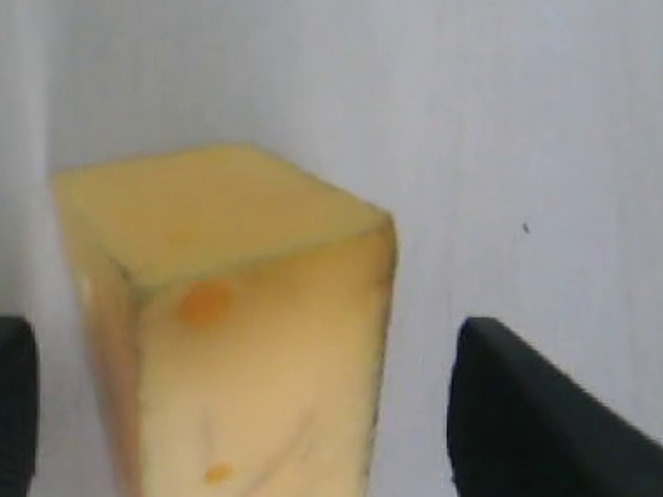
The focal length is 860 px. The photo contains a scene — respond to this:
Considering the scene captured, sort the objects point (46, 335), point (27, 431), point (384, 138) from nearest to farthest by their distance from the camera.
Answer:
1. point (27, 431)
2. point (46, 335)
3. point (384, 138)

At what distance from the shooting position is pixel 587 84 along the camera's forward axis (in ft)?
0.618

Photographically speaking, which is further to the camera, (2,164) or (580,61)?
(580,61)

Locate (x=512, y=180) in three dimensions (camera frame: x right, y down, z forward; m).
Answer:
(0.036, -0.014, 0.177)

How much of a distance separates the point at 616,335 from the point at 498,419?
3.44 inches

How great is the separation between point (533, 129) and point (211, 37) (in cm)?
7.1

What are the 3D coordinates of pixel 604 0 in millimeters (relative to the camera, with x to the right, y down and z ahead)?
(60, -55, 193)

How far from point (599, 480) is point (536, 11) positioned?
124 mm

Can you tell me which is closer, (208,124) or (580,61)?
(208,124)

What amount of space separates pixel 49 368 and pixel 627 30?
14.2cm

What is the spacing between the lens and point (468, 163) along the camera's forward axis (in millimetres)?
173

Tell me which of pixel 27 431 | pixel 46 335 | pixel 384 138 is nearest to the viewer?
pixel 27 431

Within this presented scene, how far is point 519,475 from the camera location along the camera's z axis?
102mm

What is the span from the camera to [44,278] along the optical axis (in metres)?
0.135

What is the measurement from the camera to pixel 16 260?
13.3 centimetres

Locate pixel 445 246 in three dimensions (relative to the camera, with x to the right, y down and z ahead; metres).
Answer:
(0.022, -0.001, 0.169)

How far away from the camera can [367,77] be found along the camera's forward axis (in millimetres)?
164

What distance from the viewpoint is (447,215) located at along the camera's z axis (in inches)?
6.69

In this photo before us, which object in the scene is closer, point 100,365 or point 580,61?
point 100,365

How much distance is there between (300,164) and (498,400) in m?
0.065

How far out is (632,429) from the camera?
0.096 meters

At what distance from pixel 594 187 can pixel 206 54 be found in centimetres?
8.8

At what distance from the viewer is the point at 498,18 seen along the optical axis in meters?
0.179
